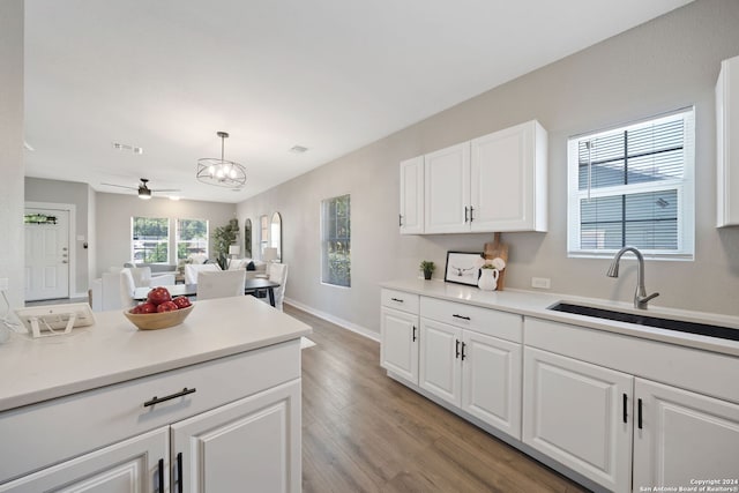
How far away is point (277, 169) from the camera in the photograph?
5.02 m

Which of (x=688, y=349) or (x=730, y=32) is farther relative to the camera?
(x=730, y=32)

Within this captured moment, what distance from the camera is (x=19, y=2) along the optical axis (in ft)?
4.21

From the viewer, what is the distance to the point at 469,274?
251 centimetres

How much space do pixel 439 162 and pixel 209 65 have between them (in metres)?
2.03

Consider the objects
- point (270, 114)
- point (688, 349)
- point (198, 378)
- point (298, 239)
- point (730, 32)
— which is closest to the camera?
point (198, 378)

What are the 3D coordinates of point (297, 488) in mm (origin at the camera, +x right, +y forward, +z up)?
(-306, 1147, -1029)

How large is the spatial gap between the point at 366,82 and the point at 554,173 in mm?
1708

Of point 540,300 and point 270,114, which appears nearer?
point 540,300

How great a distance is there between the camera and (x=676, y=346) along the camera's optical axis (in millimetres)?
1167

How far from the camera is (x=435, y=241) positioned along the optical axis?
9.48 feet

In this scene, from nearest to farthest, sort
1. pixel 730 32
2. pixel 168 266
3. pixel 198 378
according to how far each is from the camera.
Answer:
1. pixel 198 378
2. pixel 730 32
3. pixel 168 266

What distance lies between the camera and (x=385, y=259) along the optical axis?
351cm

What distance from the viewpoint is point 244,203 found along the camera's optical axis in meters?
8.66

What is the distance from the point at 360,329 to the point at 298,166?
120 inches

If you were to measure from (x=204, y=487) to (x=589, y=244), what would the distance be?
2547 millimetres

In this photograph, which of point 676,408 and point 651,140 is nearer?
point 676,408

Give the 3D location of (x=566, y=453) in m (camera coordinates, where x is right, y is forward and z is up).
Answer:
(1.07, 1.46, -1.12)

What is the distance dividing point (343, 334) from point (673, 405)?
10.6ft

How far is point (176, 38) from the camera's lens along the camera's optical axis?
1.85 metres

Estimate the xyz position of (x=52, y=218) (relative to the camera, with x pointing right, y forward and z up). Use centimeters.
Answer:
(-703, 600, 61)

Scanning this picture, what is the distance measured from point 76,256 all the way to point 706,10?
9984 millimetres

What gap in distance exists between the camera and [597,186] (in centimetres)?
194
